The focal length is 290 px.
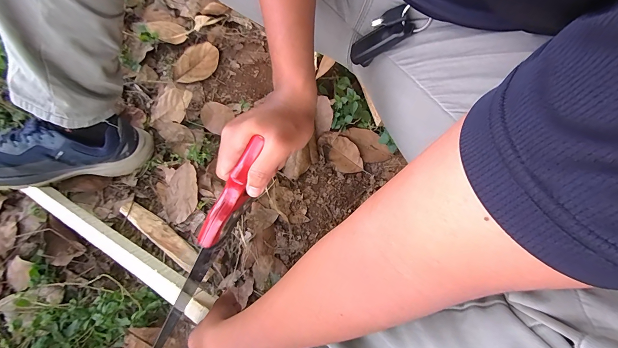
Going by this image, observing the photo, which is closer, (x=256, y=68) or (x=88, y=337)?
(x=88, y=337)

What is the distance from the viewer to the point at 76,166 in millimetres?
522

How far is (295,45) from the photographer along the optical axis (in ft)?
0.934

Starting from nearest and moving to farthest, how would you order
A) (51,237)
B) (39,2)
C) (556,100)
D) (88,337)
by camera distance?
(556,100) < (39,2) < (88,337) < (51,237)

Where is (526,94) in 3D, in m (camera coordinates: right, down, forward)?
(0.089, -0.032, 0.118)

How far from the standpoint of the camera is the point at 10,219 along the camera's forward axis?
540mm

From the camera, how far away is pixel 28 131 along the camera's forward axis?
472 millimetres

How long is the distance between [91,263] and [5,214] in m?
0.191

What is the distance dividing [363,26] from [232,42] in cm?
40.9

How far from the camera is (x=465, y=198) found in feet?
0.438

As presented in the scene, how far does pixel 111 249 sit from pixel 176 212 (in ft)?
0.387

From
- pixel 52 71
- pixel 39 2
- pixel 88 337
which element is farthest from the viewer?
pixel 88 337

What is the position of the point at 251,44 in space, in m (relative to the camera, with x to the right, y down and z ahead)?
(-0.132, -0.296, 0.663)

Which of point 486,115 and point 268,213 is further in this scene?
point 268,213

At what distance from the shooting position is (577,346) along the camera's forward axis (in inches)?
5.25

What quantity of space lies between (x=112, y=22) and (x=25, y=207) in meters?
0.402

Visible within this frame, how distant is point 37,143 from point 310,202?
0.475 meters

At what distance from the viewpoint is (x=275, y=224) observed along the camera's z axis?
56.4 centimetres

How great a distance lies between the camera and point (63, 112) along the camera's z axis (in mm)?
442

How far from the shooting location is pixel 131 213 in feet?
1.780

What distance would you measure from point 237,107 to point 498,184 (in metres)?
0.579

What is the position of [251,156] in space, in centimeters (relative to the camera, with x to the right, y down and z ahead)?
(-5.8, -1.7, 29.1)

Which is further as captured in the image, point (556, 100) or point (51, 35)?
point (51, 35)
